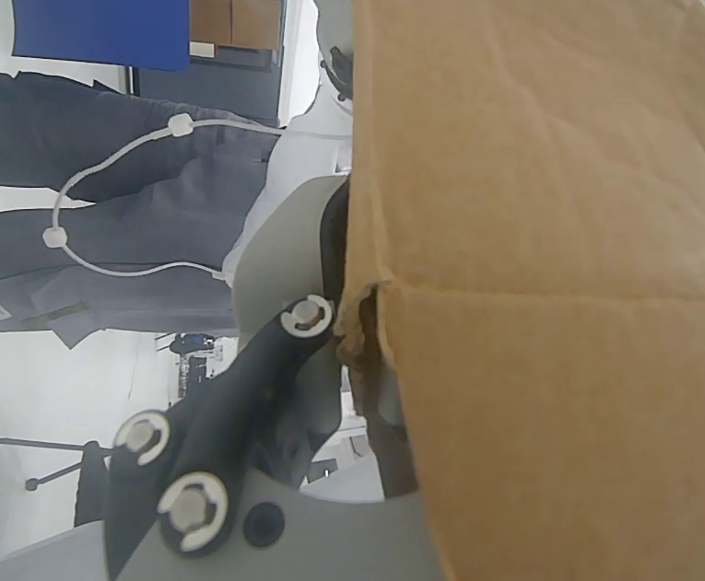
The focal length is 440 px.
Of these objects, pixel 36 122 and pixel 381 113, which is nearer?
pixel 381 113

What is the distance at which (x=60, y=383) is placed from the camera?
262.2cm

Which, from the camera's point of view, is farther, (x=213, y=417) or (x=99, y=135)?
(x=99, y=135)

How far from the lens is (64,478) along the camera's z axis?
2.496 meters

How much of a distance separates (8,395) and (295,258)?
8.256 ft

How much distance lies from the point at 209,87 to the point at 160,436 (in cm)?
213.7

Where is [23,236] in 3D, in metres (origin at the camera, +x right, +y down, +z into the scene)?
(-0.476, -0.076, 0.629)

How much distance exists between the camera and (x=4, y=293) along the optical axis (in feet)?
2.075

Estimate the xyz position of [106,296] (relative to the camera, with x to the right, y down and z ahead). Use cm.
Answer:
(-35.6, 1.0, 64.8)

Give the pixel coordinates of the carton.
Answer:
(603, 287)

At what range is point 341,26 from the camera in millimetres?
189

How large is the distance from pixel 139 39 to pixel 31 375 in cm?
231.4

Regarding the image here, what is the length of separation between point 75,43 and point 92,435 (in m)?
3.127

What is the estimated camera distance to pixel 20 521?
2.022 metres

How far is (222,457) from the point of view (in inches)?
2.79

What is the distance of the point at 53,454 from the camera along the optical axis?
242.1 cm

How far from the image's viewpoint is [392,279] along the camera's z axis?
64 millimetres
